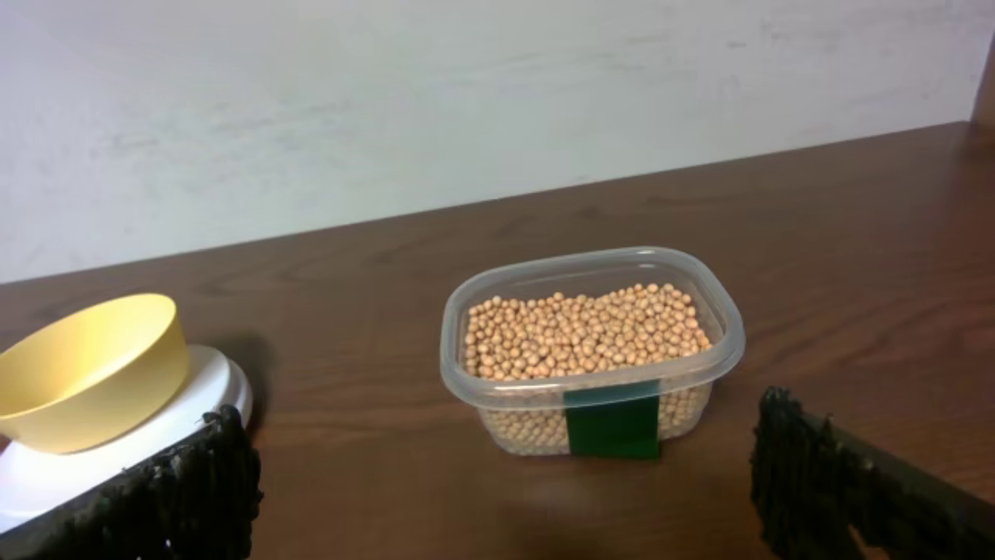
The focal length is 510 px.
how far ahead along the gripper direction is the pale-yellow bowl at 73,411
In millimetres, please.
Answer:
148mm
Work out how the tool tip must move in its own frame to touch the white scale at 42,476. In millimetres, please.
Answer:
Left: 265mm, down: 157mm and forward: 145mm
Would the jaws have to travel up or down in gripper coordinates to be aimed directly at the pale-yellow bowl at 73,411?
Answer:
Down
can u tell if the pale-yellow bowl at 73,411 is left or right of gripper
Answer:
Left
